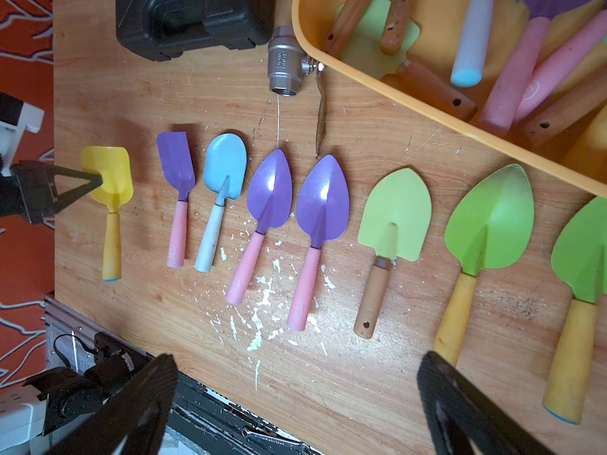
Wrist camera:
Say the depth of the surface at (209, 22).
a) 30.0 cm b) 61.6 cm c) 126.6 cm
a
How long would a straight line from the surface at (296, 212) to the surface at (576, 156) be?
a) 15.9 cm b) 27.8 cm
b
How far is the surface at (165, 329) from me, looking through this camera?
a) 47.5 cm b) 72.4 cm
a
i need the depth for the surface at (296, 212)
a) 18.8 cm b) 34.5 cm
b
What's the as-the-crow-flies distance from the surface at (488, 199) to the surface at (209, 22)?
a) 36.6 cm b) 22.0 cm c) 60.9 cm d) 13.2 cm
a
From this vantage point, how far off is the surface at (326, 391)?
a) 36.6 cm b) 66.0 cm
a
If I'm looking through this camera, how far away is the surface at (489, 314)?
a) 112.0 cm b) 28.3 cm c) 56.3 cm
b
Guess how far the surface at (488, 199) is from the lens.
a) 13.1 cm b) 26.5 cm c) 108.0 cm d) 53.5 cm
b
